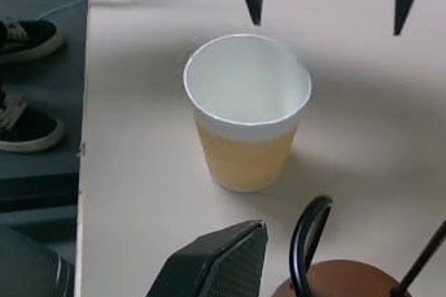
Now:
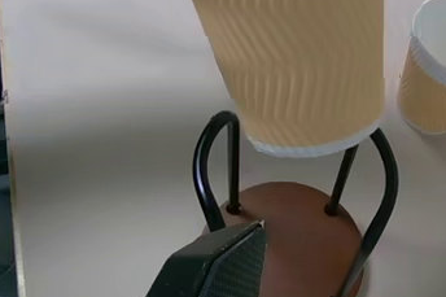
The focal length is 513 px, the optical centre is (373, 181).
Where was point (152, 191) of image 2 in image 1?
hidden
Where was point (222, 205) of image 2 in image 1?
[285, 280]
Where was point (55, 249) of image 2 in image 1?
out of view
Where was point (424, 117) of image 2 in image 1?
out of view
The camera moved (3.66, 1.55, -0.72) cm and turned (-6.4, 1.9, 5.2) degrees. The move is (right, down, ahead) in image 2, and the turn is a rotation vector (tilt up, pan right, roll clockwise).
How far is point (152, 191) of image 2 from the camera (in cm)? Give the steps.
Match in image 1: hidden, so can't triangulate
Depth by eye: about 33.2 cm
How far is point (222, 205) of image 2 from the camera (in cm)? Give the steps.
Match in image 1: (285, 280)
Lens distortion: small
Corrected for the turn = (285, 280) rotated by (6.4, -1.9, -5.2) degrees = (276, 230)
Disparity in x = 276 - 222 = 54 px
Pixels from centre = 276 - 373 = -97 px
Depth = (focal length * move right - pixels from centre * move ahead) / disparity = (513 * 3.66 - (-97) * (-0.72)) / 54 = (1877.58 - 69.84) / 54 = 1807.74 / 54 = 33.5 cm
